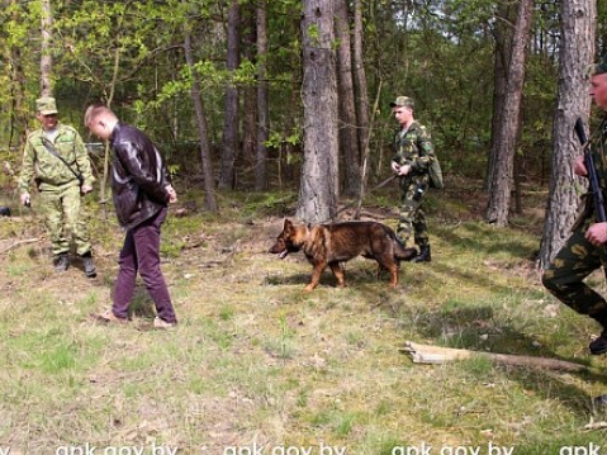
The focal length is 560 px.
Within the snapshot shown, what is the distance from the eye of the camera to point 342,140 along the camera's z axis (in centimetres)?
1392

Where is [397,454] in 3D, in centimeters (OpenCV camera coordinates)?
(55, 134, 333)

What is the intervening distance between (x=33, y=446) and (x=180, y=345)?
5.13ft

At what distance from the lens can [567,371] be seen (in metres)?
4.40

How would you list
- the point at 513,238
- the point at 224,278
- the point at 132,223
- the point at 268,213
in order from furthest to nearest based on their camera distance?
1. the point at 268,213
2. the point at 513,238
3. the point at 224,278
4. the point at 132,223

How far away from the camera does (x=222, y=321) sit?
5.62 metres

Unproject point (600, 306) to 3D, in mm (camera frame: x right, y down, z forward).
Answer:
(2215, 586, 4261)

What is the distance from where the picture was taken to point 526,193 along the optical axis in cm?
1486

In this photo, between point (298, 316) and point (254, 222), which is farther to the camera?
point (254, 222)

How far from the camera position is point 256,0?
35.6 feet

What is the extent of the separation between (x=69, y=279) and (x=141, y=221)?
9.16ft

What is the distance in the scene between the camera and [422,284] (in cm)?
678

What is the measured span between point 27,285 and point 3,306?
3.36 feet

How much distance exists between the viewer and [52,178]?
23.8 feet

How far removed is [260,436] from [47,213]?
5273 millimetres

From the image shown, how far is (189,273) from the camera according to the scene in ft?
24.9

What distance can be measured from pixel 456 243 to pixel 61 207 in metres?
5.96

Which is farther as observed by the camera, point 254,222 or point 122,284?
point 254,222

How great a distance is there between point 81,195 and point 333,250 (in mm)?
3643

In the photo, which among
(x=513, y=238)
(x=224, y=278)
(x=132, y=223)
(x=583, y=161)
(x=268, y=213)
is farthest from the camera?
(x=268, y=213)

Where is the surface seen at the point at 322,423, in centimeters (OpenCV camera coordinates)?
(12, 129, 369)

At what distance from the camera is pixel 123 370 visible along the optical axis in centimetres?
445

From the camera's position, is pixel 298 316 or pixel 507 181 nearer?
pixel 298 316
